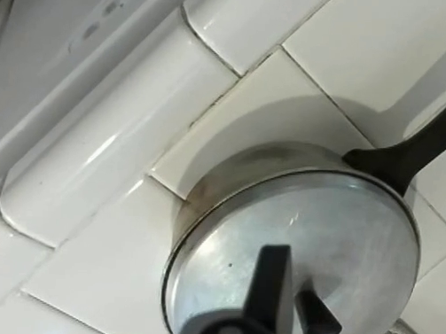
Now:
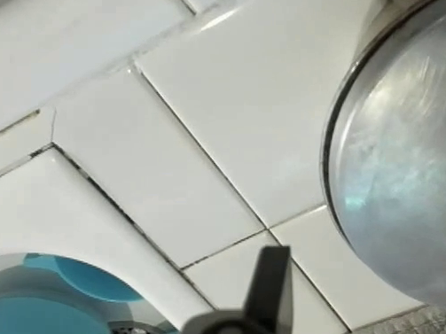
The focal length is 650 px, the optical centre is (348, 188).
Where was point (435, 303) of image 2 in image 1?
out of view
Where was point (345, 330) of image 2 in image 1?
out of view
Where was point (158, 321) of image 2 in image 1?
out of view
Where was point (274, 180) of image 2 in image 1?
[147, 328]
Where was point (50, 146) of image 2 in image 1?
out of view
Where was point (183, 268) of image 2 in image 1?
out of view
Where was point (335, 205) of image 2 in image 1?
out of view
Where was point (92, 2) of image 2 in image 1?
out of view
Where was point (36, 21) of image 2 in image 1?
out of view
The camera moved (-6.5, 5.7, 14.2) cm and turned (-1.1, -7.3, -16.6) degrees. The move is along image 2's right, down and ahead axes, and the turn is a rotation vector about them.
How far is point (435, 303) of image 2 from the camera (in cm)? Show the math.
Match in image 1: out of view, so can't triangulate
Depth ≈ 28.6 cm
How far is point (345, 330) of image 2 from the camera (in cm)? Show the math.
Match in image 1: out of view, so can't triangulate
Depth ≈ 39.2 cm
